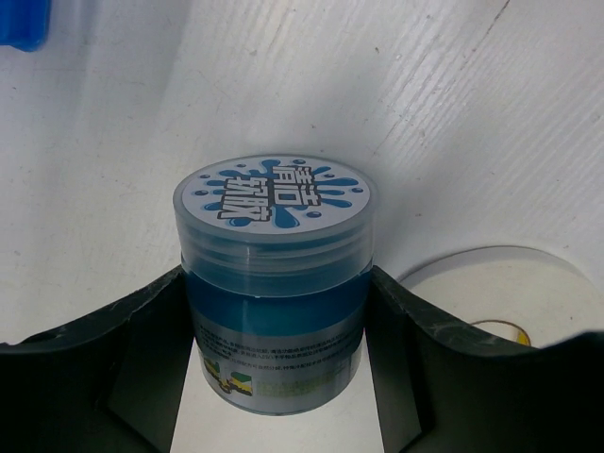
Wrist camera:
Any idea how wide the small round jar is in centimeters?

Somewhere near 5.9 cm.

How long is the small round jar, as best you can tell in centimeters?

Probably 9.3 cm.

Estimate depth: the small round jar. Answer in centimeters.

It's about 10.1 cm away.

